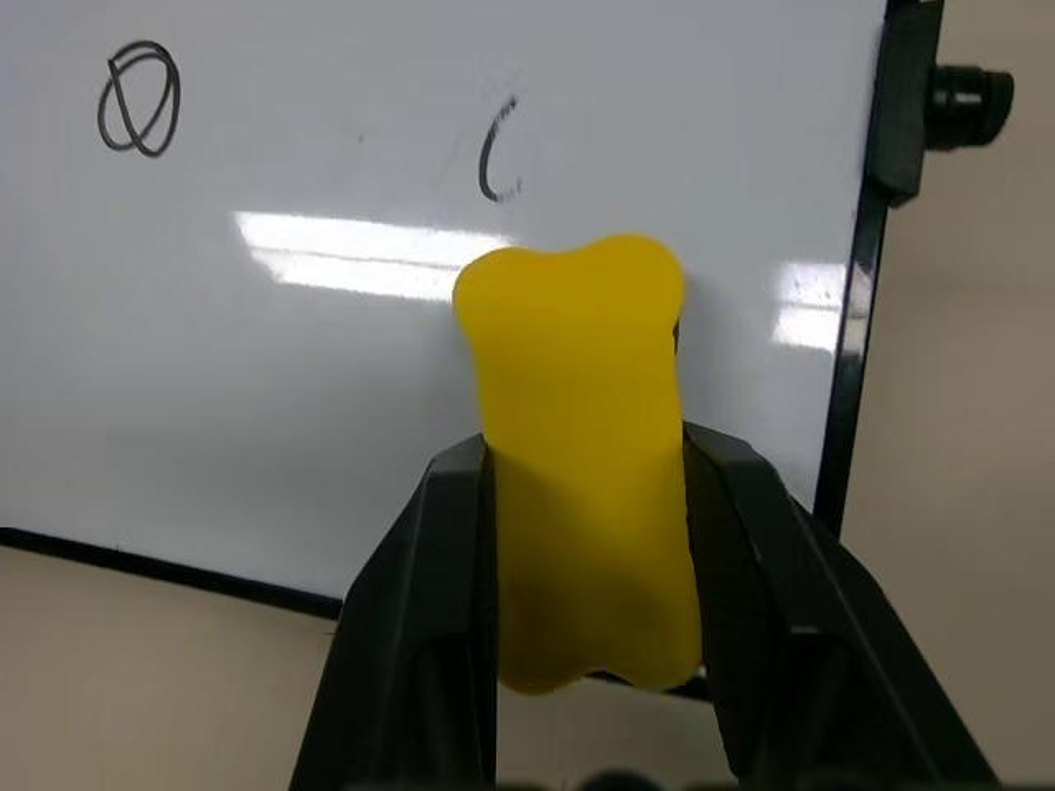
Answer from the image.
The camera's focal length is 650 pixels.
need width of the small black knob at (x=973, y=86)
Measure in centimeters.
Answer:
1.3 cm
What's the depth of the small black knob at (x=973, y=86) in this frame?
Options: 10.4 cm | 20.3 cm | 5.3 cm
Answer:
10.4 cm
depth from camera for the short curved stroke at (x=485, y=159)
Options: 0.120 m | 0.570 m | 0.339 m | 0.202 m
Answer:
0.120 m
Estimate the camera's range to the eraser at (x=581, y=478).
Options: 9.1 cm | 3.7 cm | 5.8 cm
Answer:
9.1 cm
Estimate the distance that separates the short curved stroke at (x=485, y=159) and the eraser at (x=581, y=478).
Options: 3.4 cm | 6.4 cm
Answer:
6.4 cm
